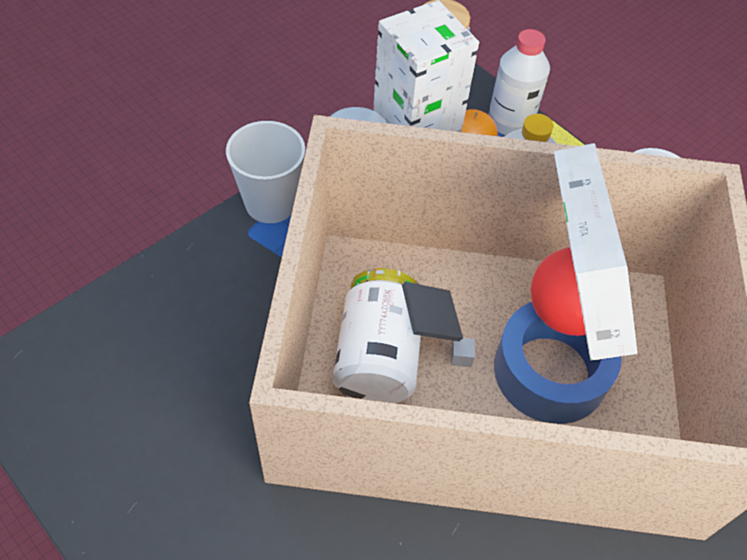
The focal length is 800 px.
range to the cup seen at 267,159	89.5 cm.
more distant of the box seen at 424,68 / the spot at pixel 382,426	The box seen at 424,68.
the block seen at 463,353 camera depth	78.7 cm.
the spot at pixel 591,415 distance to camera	77.9 cm.
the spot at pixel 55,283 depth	158.3 cm.
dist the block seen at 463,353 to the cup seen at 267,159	31.3 cm.
